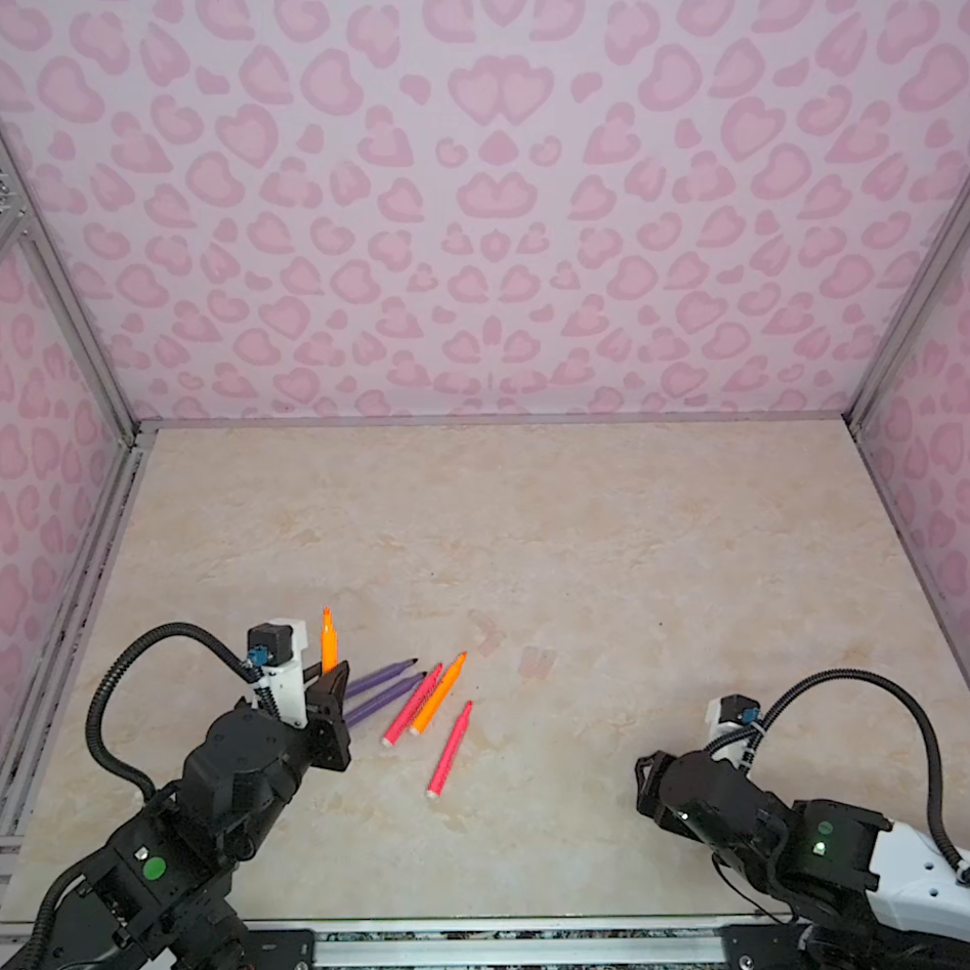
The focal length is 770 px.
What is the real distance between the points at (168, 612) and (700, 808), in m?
0.70
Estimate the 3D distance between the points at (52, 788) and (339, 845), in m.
0.34
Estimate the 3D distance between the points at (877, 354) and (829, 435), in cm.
13.9
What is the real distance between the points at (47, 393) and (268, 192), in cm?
41.7
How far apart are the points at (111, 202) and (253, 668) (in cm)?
67.8
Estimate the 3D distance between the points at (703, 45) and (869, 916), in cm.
86.3
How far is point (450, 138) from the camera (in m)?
0.93
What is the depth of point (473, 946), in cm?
76.8
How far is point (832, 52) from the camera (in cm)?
85.9
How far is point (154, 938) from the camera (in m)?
0.54
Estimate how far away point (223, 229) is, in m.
1.01
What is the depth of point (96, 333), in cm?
112.2
